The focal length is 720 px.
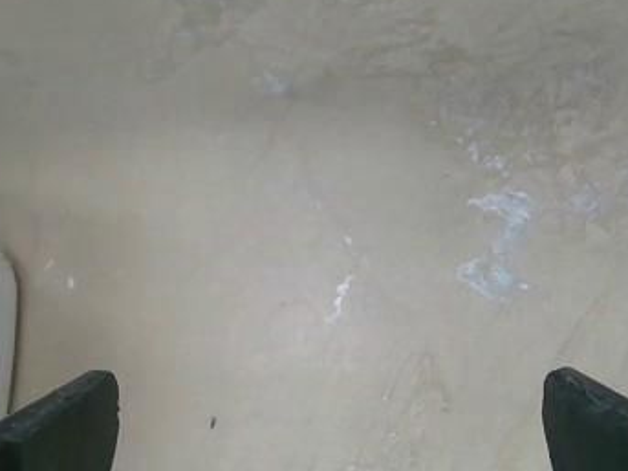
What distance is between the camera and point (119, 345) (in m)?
0.454

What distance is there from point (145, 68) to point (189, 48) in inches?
1.31

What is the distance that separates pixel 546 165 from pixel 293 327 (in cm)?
16.3

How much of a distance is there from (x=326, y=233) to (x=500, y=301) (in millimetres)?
105

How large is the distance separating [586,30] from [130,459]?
0.359 m

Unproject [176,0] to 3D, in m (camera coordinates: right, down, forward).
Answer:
(-0.087, -0.149, 0.477)

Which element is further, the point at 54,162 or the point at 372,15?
the point at 54,162

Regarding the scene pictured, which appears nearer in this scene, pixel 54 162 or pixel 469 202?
pixel 469 202

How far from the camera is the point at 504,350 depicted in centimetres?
36.7

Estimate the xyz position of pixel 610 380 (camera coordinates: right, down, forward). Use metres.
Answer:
(0.147, 0.071, 0.345)

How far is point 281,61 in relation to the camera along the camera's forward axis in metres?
0.442

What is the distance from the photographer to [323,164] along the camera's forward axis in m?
0.421

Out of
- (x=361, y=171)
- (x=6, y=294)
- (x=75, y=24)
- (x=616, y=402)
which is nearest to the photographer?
(x=616, y=402)

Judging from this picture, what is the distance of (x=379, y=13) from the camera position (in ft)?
1.386

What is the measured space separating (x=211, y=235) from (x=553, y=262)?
20.0cm

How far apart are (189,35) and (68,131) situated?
10.5 centimetres

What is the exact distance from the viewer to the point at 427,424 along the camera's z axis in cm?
37.5

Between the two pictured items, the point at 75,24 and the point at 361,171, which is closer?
the point at 361,171

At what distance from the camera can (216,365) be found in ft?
1.398

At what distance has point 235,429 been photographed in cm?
41.5

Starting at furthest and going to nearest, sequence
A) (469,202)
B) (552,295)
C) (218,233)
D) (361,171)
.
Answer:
(218,233)
(361,171)
(469,202)
(552,295)

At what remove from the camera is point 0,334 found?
46.3cm

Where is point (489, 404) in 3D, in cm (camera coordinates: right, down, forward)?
(9.1, 8.8, 36.5)
